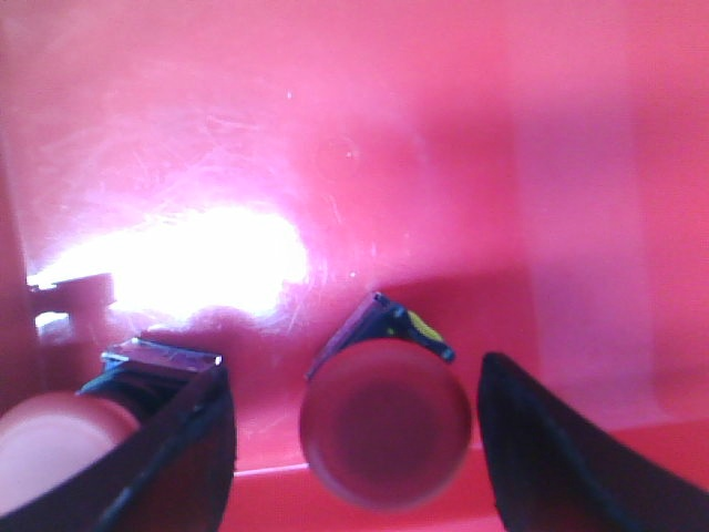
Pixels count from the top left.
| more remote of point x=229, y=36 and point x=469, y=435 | Point x=229, y=36 |
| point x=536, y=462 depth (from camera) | 8.7 cm |
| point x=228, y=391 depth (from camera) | 10.8 cm |
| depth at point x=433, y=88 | 18.1 cm |
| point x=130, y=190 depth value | 18.2 cm |
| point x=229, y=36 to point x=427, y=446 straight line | 14.0 cm |
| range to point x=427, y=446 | 11.4 cm |
